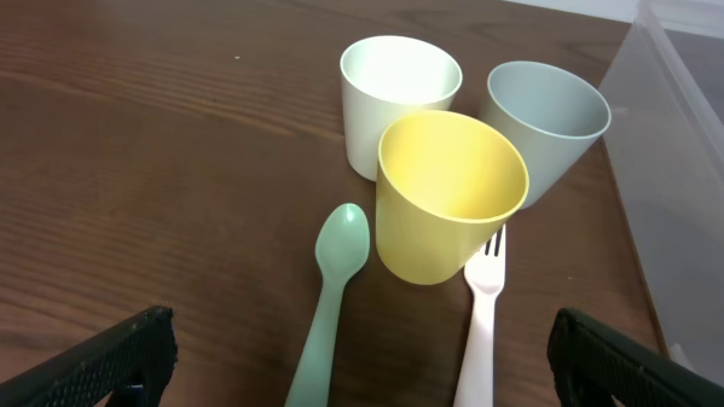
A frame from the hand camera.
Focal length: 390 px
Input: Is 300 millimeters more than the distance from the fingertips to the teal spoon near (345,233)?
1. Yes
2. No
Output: 1
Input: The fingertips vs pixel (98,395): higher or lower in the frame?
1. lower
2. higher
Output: 2
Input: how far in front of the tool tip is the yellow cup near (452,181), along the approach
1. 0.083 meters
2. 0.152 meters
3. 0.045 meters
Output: 2
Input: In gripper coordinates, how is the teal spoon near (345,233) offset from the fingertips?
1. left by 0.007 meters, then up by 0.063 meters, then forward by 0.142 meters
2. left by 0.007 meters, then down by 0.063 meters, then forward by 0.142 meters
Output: 2
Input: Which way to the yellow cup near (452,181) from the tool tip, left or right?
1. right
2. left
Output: 1
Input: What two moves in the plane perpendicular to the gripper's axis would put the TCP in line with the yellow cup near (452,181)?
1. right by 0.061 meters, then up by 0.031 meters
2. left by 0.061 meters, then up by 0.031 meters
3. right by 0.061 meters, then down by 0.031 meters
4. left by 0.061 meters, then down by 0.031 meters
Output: 3
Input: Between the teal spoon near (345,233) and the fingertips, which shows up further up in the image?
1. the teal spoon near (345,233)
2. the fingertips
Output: 1
